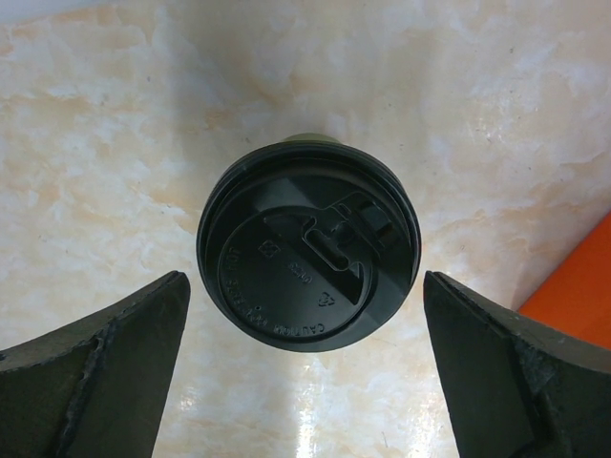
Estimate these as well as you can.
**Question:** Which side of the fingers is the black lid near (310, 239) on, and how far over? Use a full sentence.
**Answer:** The left/right gap between the gripper fingers and the black lid near (310, 239) measures 2 millimeters right.

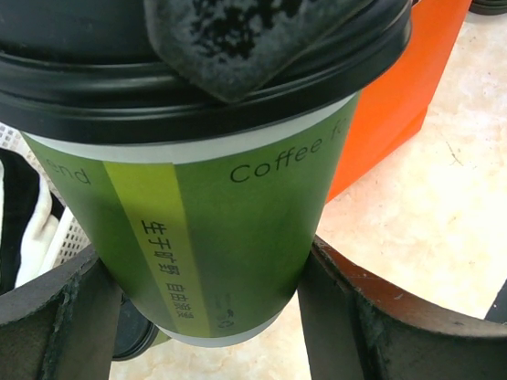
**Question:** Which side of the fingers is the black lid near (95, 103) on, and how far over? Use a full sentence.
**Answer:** The left/right gap between the gripper fingers and the black lid near (95, 103) measures 16 millimeters left.

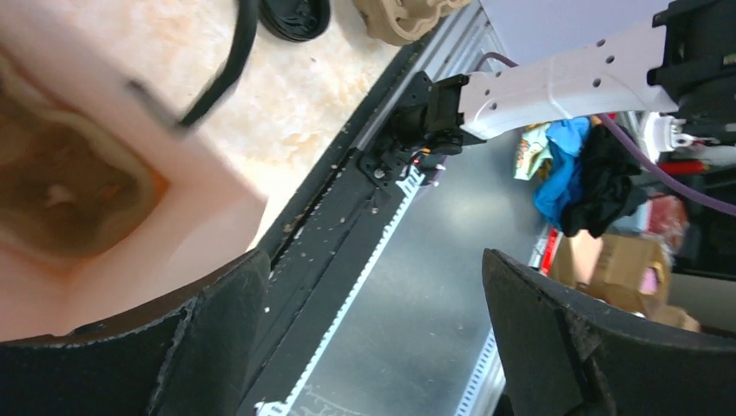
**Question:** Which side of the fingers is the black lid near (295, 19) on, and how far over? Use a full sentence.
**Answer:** The left/right gap between the gripper fingers and the black lid near (295, 19) measures 92 millimeters left.

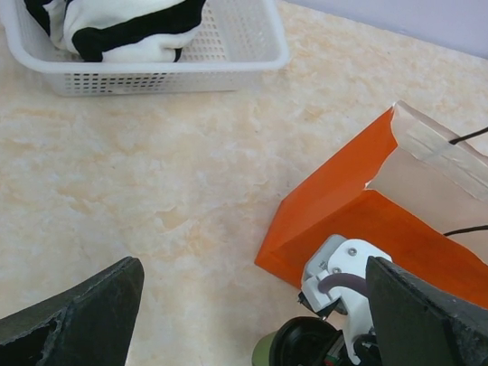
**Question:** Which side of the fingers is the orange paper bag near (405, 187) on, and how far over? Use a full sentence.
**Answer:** The left/right gap between the gripper fingers and the orange paper bag near (405, 187) measures 170 millimeters right.

